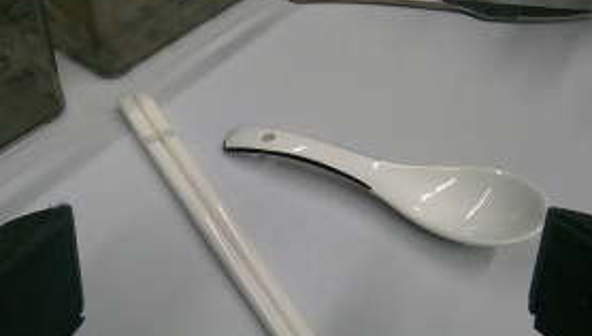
Say the depth of the chopsticks seen at x=239, y=256. I need it in millimeters. Digits only. -> 175
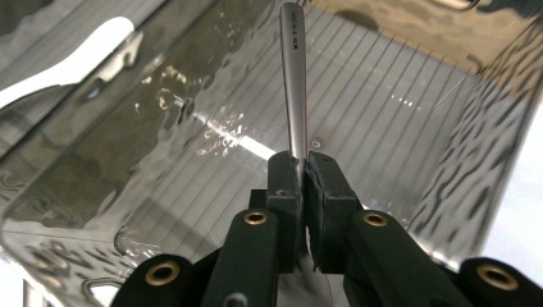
Say the depth of the surface at x=63, y=129. I need it in millimeters. Digits only. -> 124
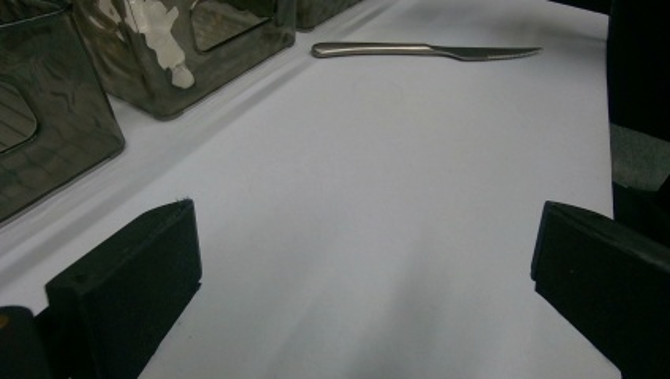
Say the depth of the knife seen at x=427, y=51. I need it in millimeters. Digits only. -> 315
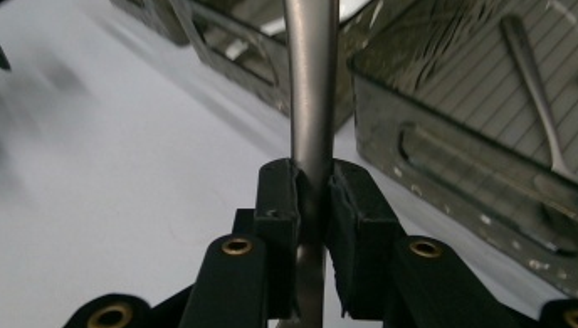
Say the depth of the metal utensil seen at x=533, y=96. I need it in millimeters. Digits only. -> 229
